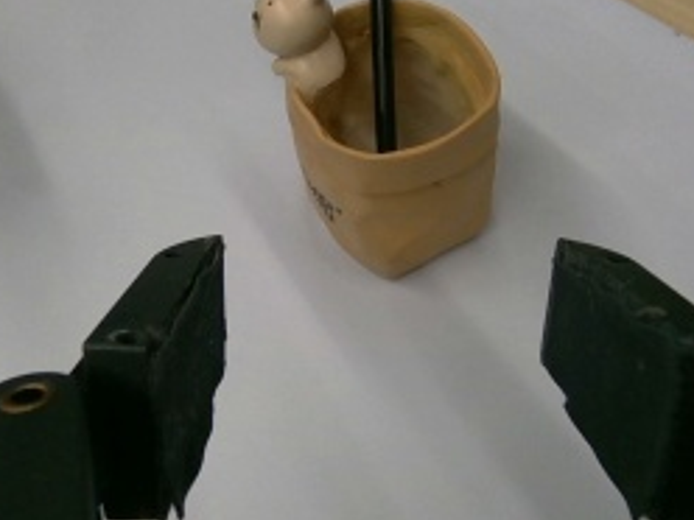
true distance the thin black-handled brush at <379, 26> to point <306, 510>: 167 millimeters.
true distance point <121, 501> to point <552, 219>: 211 millimeters.
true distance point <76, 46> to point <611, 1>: 309 millimeters.
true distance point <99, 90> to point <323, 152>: 207 millimeters.
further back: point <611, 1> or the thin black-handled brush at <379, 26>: Point <611, 1>.
